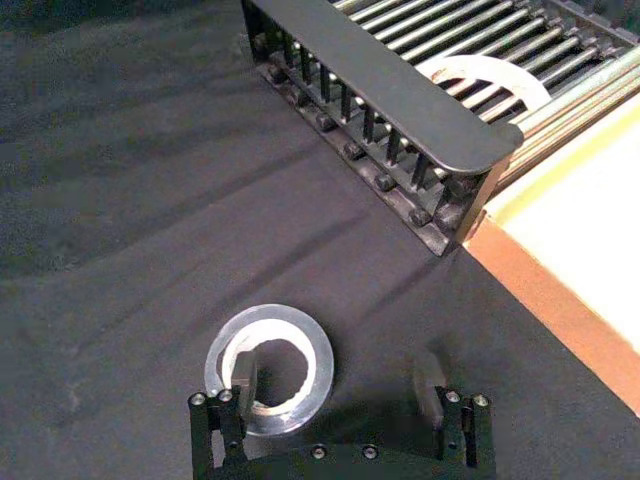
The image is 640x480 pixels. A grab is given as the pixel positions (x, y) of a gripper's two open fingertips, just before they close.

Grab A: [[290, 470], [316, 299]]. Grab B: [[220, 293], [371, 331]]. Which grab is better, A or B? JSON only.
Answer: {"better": "A", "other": "slips"}

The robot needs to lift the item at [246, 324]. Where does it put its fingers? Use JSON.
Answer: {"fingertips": [[205, 423], [335, 320]]}

